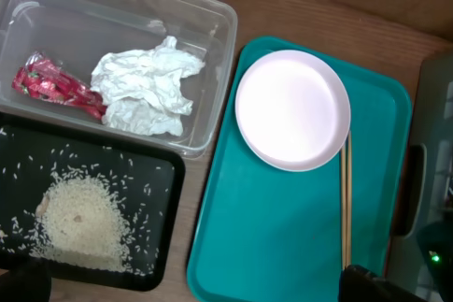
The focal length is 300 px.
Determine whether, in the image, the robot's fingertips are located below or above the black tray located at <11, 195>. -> below
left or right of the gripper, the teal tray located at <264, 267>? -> right
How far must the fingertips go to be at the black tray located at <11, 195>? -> 39.6 centimeters
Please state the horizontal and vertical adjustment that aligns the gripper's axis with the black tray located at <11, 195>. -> left: 24.8 centimeters, down: 13.8 centimeters
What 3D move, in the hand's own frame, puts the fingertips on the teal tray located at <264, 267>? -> right: 10.4 centimeters, down: 26.3 centimeters, forward: 27.6 centimeters
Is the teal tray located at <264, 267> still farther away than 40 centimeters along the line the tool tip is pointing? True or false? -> false
